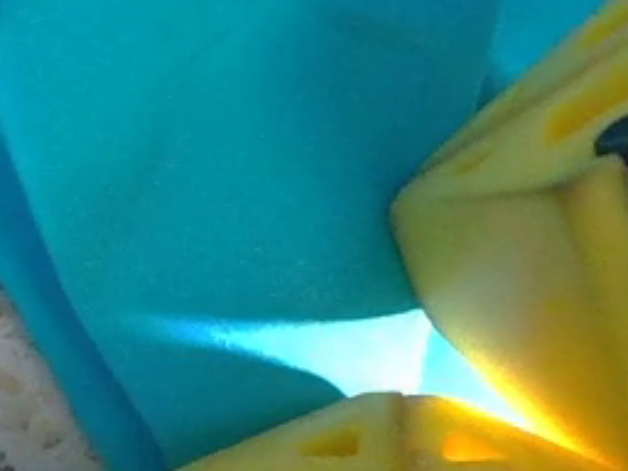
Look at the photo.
(1) So how far away from us is the point at [484, 344] in this picture, in inches? Roughly is fine. Format: JSON
Solution: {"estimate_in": 3}
(2) How far is the point at [518, 114] from me, looking through this camera, in inches? Roughly is fine. Format: JSON
Solution: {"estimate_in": 3}
(3) please estimate depth for the point at [40, 158]
Report lengths in inches. Roughly is fine. Format: JSON
Solution: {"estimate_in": 3}
(4) Tell me the distance from the viewpoint to the point at [185, 74]. Report lengths in inches. Roughly is fine. Format: JSON
Solution: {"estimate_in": 3}
(5) Roughly how far is the point at [379, 241] from the point at [491, 30] in the actual scene, in inches? Roughly is fine. Format: JSON
Solution: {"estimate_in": 1}
(6) In this picture, how far from the camera is the point at [65, 391], in inches? Roughly is fine. Format: JSON
Solution: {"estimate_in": 3}
